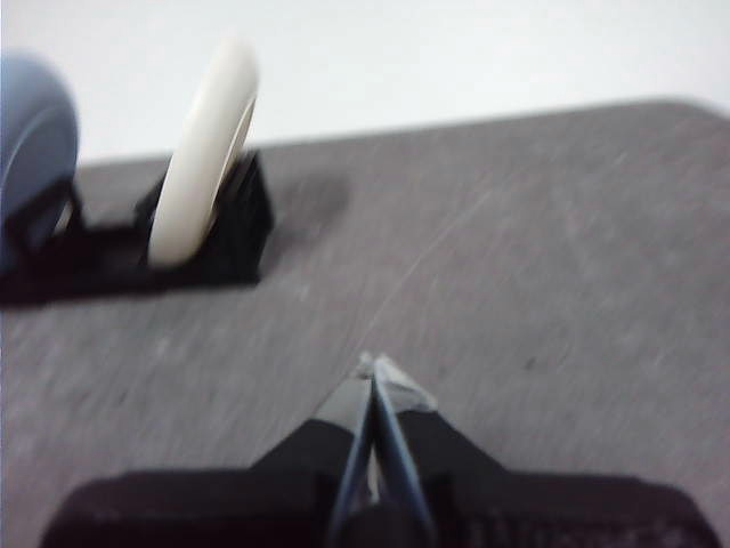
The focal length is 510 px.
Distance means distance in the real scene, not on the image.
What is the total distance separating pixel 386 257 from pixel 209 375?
0.17 meters

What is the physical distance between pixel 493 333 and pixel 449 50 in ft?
1.65

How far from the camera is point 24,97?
367mm

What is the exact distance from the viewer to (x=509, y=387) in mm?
292

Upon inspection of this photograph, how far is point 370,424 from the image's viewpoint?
0.11 metres

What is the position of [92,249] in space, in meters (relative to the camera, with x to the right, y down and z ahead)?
(-0.264, -0.022, 0.486)

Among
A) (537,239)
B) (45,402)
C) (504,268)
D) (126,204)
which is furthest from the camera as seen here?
(126,204)

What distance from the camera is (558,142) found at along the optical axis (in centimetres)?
62.0

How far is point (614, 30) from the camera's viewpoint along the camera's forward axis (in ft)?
2.29

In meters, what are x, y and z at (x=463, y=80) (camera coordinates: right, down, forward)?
(0.125, -0.269, 0.723)

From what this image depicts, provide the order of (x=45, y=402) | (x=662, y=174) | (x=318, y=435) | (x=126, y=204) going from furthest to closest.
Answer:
(x=126, y=204) > (x=662, y=174) > (x=45, y=402) > (x=318, y=435)

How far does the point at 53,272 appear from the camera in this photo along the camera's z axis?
0.43 m

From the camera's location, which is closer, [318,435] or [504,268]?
[318,435]

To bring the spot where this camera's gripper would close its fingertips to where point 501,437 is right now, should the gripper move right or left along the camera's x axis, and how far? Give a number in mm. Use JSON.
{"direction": "right", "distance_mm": 65}

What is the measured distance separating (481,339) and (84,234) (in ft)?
1.27

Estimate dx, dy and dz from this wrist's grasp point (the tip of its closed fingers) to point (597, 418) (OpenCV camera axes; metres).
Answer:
(0.116, 0.050, 0.134)

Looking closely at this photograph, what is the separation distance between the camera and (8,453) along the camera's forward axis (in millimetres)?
289

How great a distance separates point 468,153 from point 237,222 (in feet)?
1.09

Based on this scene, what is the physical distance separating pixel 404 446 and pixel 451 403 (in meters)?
0.21

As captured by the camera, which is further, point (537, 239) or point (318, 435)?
point (537, 239)

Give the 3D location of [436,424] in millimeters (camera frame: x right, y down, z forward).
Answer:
(12, 28, 96)

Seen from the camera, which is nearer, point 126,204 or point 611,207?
point 611,207

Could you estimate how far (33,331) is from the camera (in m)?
0.39

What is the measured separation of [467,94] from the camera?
733 millimetres

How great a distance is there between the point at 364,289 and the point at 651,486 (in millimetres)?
339

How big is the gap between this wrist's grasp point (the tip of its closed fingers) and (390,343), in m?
0.20

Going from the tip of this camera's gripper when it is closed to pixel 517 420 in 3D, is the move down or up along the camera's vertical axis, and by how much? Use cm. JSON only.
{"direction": "down", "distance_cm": 5.2}
